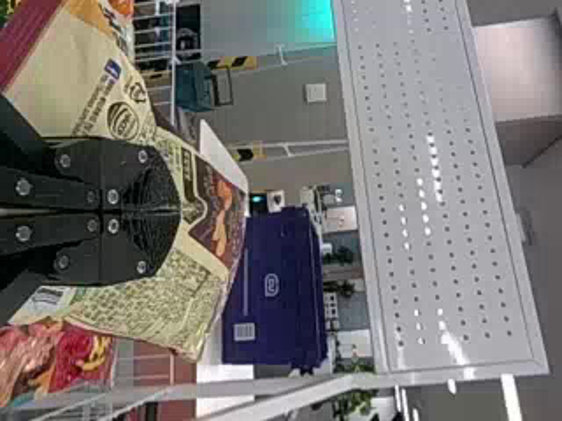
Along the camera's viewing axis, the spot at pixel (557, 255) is 245.5 centimetres out.
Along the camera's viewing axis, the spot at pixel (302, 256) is 129.8 centimetres out.
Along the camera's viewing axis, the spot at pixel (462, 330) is 41.4 centimetres out.
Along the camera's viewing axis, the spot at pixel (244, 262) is 135.8 centimetres out.
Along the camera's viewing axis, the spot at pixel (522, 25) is 224.9 centimetres out.
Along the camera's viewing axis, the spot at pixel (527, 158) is 266.0 centimetres out.
